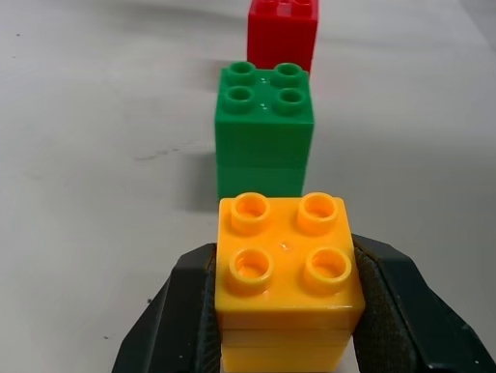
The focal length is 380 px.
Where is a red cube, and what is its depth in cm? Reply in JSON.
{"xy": [282, 26], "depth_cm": 16.6}
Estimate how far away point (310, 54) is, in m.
0.174
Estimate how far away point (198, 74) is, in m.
0.207
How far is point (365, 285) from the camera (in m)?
0.081
